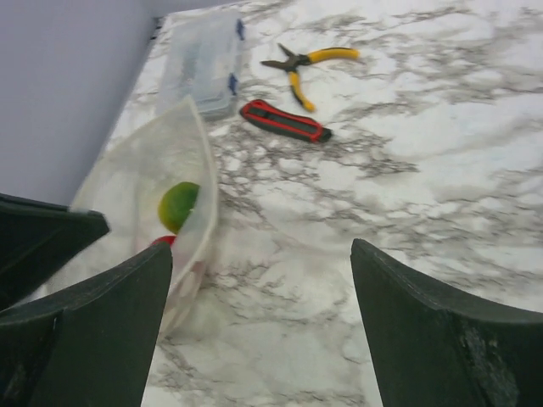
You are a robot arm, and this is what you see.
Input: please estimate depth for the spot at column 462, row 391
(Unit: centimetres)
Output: 6.6 cm
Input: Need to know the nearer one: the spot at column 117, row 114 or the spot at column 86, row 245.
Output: the spot at column 86, row 245
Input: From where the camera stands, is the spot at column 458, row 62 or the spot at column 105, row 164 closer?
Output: the spot at column 458, row 62
